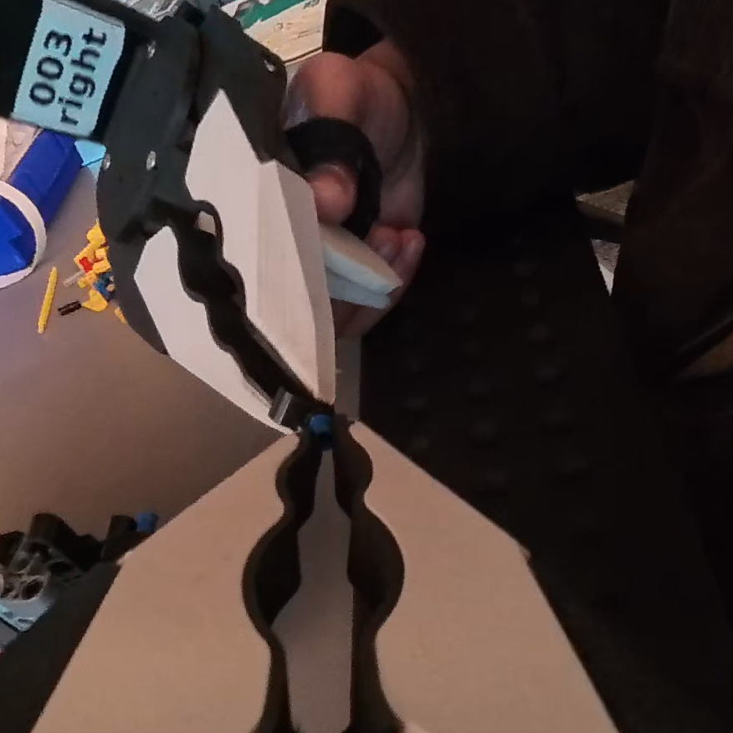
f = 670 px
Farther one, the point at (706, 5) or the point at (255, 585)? The point at (706, 5)
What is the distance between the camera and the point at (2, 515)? 32.5 cm
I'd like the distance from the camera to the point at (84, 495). 31.3 cm
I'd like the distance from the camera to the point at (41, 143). 60.8 cm
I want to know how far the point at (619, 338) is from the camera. 24.6 cm
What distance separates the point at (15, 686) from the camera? 6.8 cm
